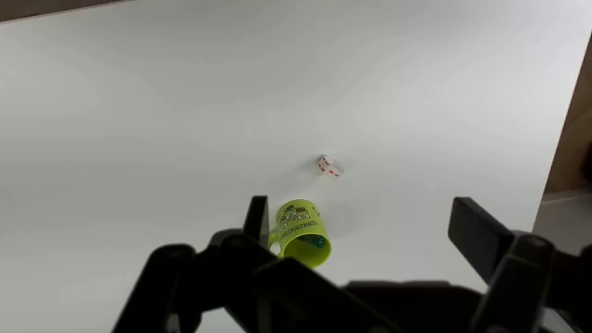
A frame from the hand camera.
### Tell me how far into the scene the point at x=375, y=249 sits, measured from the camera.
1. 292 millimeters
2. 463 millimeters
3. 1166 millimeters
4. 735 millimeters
4

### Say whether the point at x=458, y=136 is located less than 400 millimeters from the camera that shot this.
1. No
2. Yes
1

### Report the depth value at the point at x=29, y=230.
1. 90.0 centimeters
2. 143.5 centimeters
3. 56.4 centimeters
3

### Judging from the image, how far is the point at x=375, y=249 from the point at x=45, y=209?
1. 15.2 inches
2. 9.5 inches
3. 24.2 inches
3

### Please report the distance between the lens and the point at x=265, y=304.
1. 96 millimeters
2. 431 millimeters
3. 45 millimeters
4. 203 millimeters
1

